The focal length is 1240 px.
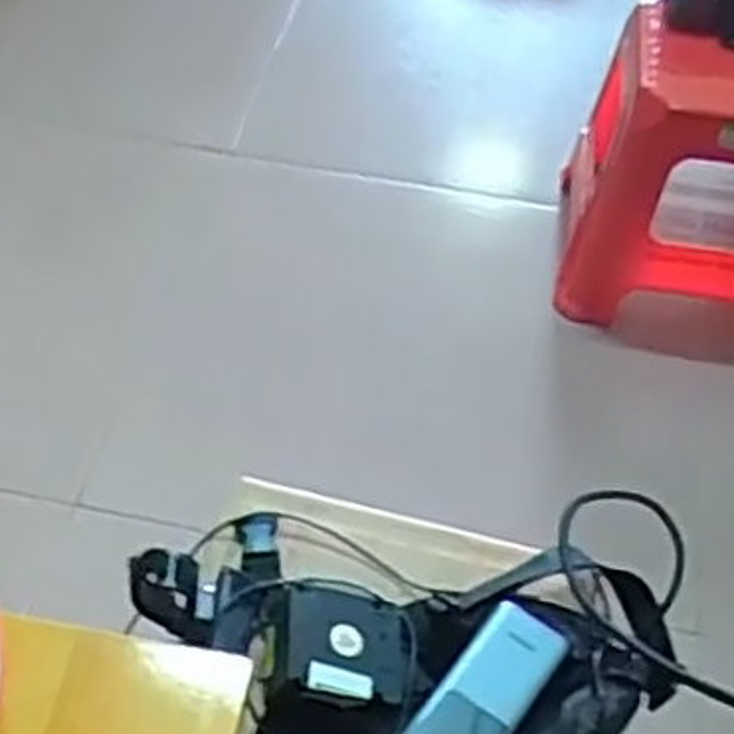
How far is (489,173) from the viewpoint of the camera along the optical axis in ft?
8.339

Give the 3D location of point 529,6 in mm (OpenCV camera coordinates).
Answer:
(259, -579, 2038)

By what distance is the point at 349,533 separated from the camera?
0.921 m

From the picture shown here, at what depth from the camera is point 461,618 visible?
841 mm

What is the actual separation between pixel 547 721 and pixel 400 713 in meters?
0.092

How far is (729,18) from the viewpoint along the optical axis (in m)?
1.470

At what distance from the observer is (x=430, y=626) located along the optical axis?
0.838 meters

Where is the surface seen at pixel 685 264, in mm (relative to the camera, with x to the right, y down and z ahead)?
(367, -117, 1461)

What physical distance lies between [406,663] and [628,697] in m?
0.148

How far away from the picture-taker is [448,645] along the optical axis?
0.835 metres

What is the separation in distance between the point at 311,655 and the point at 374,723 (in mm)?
62

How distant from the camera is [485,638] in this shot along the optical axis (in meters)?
0.805

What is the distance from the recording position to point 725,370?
149.3 centimetres

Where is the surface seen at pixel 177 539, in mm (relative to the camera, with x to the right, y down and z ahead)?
(-193, 175, 1239)

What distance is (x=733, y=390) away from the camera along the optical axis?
145.1 cm

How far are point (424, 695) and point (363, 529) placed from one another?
0.527 feet
